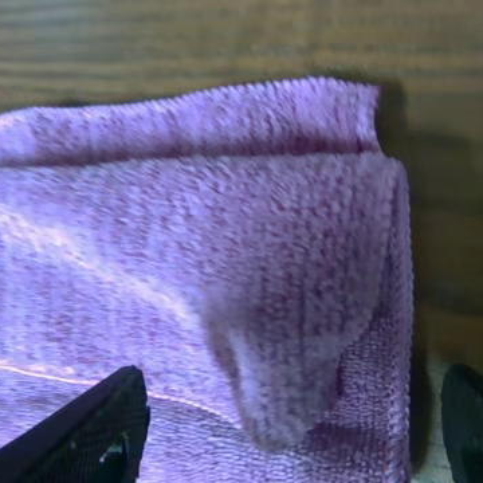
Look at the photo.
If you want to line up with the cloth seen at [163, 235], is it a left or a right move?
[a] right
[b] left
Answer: b
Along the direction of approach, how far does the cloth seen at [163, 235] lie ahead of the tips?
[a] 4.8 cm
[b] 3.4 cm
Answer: b
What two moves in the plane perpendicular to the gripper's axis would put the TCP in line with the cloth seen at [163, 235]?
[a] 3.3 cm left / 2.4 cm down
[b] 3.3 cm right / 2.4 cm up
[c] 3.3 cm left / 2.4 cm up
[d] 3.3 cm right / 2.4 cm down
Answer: c
